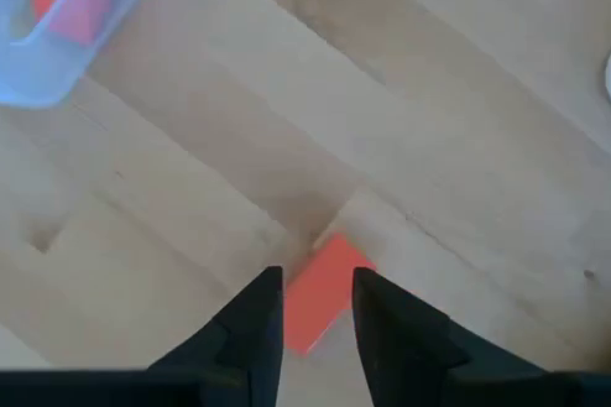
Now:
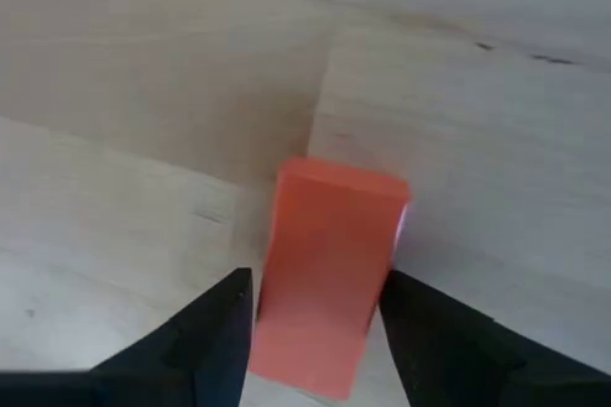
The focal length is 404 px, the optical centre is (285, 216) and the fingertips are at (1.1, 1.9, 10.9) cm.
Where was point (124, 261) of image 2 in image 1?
[201, 245]
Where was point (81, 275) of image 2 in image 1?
[166, 243]
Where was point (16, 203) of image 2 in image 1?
[155, 188]
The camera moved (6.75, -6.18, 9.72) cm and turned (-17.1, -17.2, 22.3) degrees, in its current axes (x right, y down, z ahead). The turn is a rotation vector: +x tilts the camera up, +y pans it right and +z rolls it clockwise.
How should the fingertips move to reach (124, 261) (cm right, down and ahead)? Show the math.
Same point in image 1: (201, 245)
Lens distortion: small
Without the rotation = (201, 245) rotated by (17.1, 17.2, -22.3) degrees = (315, 132)
Disparity in x = 315 - 124 = 191 px
Pixels from centre = 315 - 285 = 30 px
Depth = (focal length * move right - pixels from centre * move ahead) / disparity = (404 * 6.75 - 30 * 9.72) / 191 = (2727 - 291.6) / 191 = 2435.4 / 191 = 12.8 cm
Right of the camera = (x - centre x) * depth / focal length = (124 - 285) * 12.8 / 404 = -5.1 cm
Down from the camera = (y - centre y) * depth / focal length = (261 - 216) * 12.8 / 404 = 1.4 cm
From the fingertips = (right, down, depth) - fingertips = (-5.1, 1.4, 12.8) - (1.1, 1.9, 10.9) = (-6.2, -0.5, 1.9) cm
Between the fingers? no
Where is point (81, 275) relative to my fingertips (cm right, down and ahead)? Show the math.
Same point in image 1: (166, 243)
Lens distortion: small
Without the rotation = (166, 243) rotated by (17.1, 17.2, -22.3) degrees = (283, 144)
Disparity in x = 283 - 81 = 202 px
Pixels from centre = 283 - 285 = -2 px
Depth = (focal length * move right - pixels from centre * move ahead) / disparity = (404 * 6.75 - (-2) * 9.72) / 202 = (2727 - (-19.44)) / 202 = 2746.44 / 202 = 13.6 cm
Right of the camera = (x - centre x) * depth / focal length = (81 - 285) * 13.6 / 404 = -6.9 cm
Down from the camera = (y - centre y) * depth / focal length = (275 - 216) * 13.6 / 404 = 2.0 cm
From the fingertips = (right, down, depth) - fingertips = (-6.9, 2.0, 13.6) - (1.1, 1.9, 10.9) = (-8.0, 0.1, 2.7) cm
Between the fingers? no
